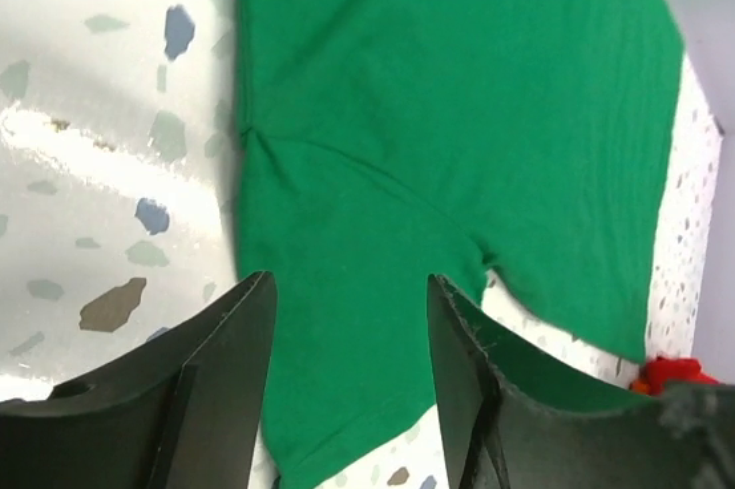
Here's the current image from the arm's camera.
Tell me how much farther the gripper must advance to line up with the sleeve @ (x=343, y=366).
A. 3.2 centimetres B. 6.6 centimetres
A.
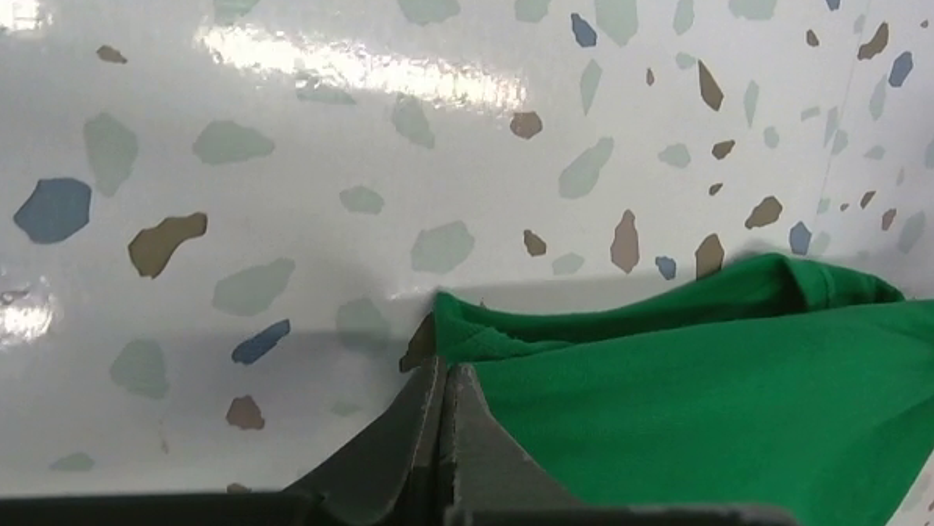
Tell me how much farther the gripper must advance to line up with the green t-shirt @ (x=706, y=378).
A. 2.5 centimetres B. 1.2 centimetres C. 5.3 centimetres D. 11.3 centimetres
A.
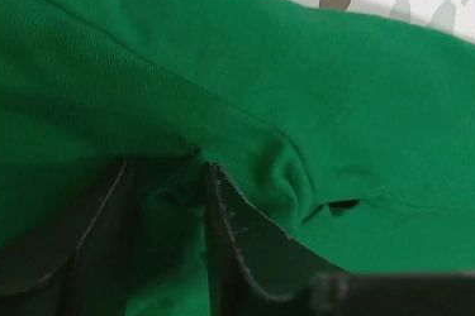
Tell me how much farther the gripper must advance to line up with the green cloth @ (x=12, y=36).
0.9 centimetres.
